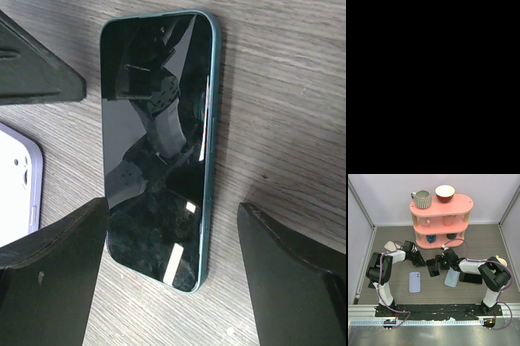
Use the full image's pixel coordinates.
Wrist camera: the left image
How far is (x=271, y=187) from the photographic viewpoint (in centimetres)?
14.1

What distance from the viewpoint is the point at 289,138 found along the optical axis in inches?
5.21

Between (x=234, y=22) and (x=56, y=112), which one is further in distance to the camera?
(x=56, y=112)

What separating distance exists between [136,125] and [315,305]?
0.407 feet

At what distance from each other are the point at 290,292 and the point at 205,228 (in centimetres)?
7.8

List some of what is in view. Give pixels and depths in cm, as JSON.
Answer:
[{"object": "phone", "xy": [156, 134], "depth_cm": 15.9}]

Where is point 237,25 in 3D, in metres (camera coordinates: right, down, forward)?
(0.029, -0.066, 0.134)

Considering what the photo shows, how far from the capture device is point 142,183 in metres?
0.172

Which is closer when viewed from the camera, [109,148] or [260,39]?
[260,39]

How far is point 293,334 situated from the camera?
0.079 m

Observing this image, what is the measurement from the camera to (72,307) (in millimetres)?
101

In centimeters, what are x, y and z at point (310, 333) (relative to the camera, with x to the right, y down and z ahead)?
(3.2, 3.8, 7.0)

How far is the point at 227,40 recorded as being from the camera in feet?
0.452

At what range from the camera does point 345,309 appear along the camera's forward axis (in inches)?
2.18

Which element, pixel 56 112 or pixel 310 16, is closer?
pixel 310 16

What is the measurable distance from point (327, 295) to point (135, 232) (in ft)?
0.438

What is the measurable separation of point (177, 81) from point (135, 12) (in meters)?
0.049

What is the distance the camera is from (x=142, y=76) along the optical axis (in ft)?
0.509
